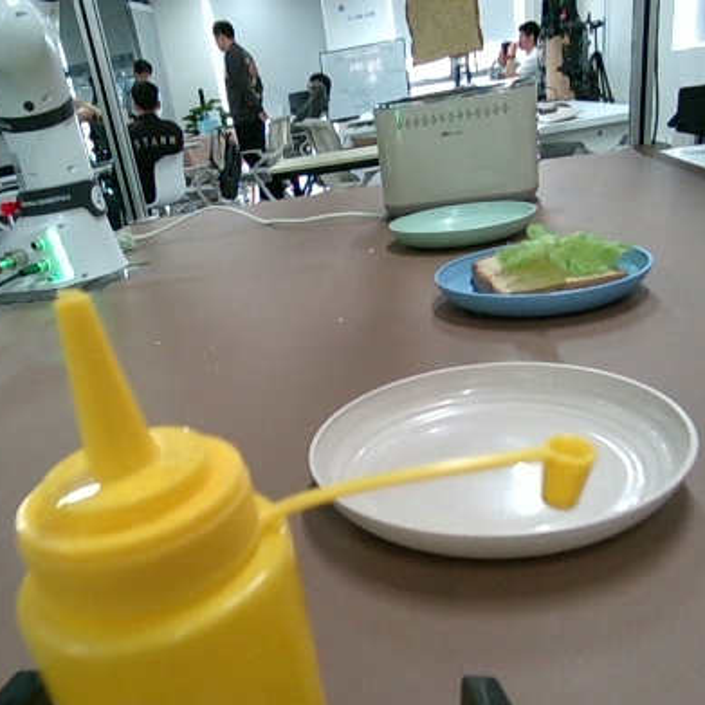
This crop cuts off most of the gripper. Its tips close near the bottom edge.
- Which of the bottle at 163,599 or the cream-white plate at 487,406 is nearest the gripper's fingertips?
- the bottle
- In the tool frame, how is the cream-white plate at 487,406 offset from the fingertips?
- 126 mm to the right, 45 mm up, 285 mm forward
